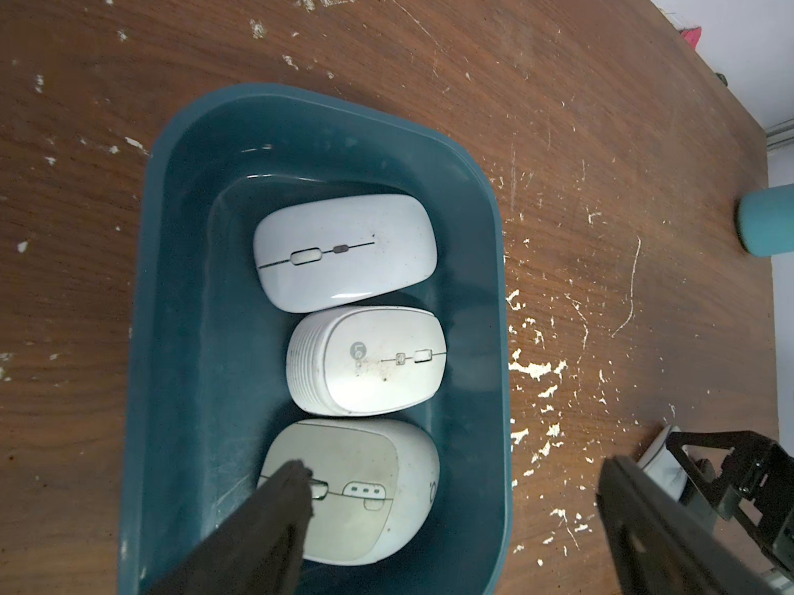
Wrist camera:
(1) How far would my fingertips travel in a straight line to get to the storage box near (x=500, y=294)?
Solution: 120mm
